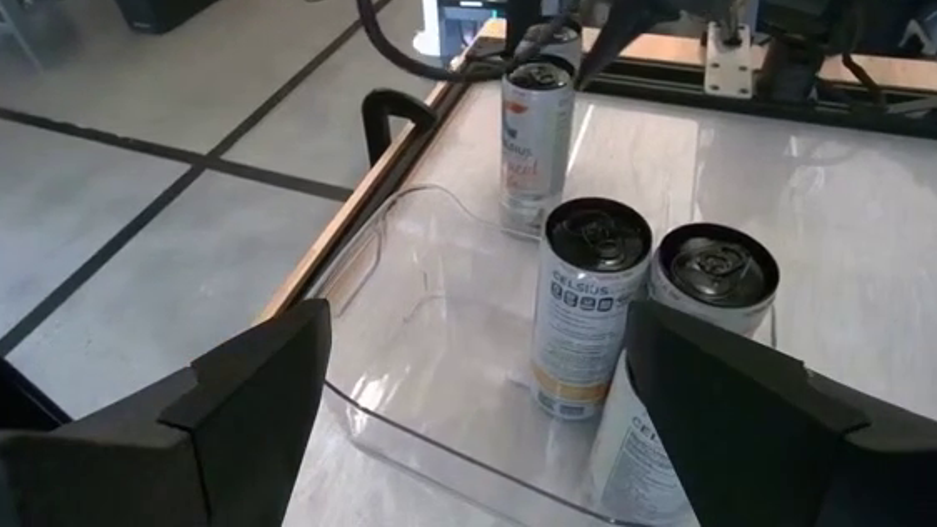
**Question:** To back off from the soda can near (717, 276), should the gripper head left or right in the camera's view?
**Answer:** left

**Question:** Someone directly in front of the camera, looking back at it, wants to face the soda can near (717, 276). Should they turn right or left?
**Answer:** left

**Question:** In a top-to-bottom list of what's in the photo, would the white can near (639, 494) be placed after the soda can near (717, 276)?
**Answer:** yes

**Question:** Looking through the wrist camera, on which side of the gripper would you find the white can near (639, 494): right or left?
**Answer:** right

